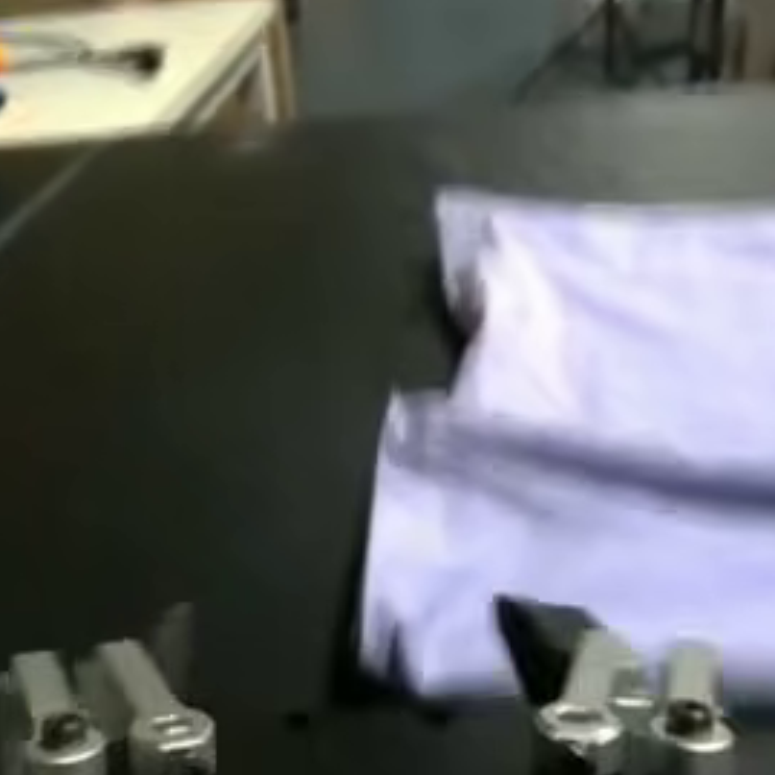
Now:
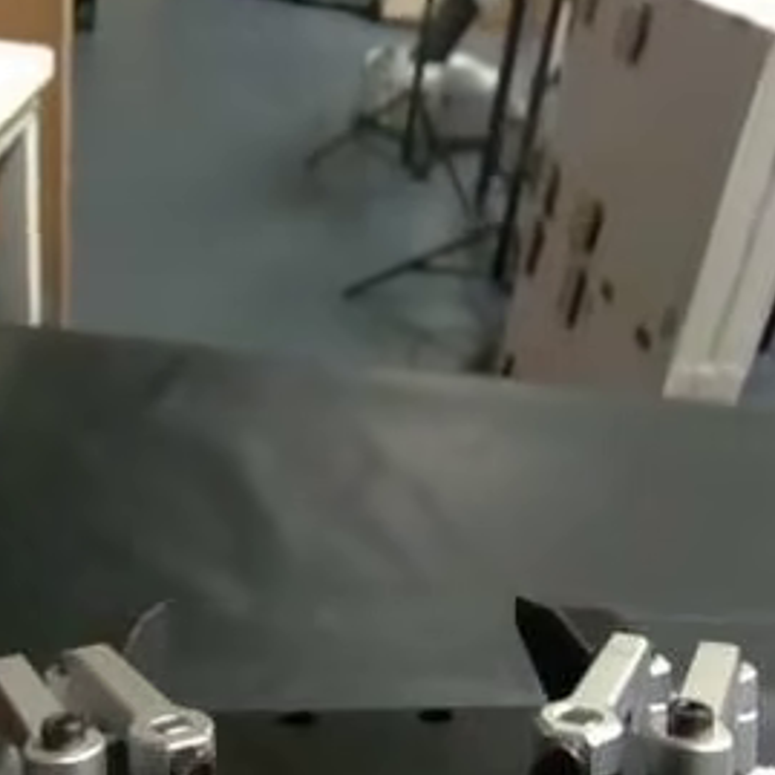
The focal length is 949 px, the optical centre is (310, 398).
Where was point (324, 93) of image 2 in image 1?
[524, 27]
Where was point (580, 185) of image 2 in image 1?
[765, 29]
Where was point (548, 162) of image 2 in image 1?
[737, 23]
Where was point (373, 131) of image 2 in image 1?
[575, 55]
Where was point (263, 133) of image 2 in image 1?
[467, 77]
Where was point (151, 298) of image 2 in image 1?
hidden
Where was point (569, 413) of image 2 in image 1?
[657, 105]
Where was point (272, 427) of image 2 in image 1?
[448, 138]
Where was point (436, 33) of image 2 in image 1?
out of view
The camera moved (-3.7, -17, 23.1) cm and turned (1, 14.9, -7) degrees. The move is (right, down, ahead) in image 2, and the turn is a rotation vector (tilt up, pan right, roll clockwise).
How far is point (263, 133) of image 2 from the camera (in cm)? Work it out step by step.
Same point in image 1: (467, 77)
Lens distortion: small
Without the rotation = (467, 77) rotated by (-1, -14.9, 7) degrees = (255, 106)
Parallax in y = 106 - 133 = -27 px
Pixels from centre = 106 - 398 = -292 px
Depth = (focal length × move down - pixels from centre × move ahead) / parallax = (949 × (-17) - (-292) × 23.1) / (-27) = (-16133 - (-6745.2)) / (-27) = -9387.8 / (-27) = 347.7 cm
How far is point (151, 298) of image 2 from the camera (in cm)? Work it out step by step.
Same point in image 1: hidden, so can't triangulate
Depth ≈ 228.2 cm
